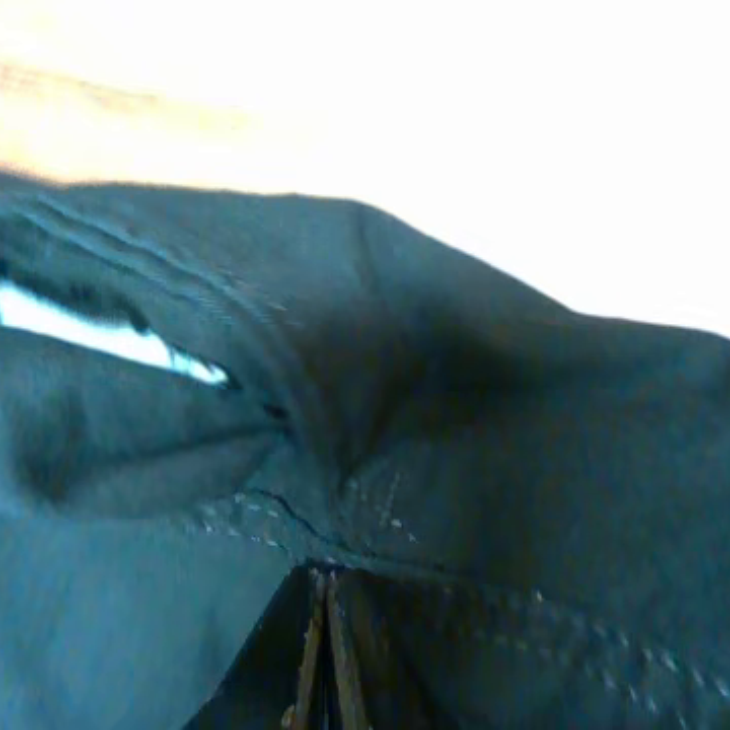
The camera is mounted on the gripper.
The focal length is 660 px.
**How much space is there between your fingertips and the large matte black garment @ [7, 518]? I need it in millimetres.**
The straight-line distance between the gripper tips and the large matte black garment is 95 mm.

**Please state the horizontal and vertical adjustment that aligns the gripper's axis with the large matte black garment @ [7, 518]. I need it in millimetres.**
The in-plane displacement from the gripper axis to the large matte black garment @ [7, 518] amounts to 74 mm left and 26 mm down.

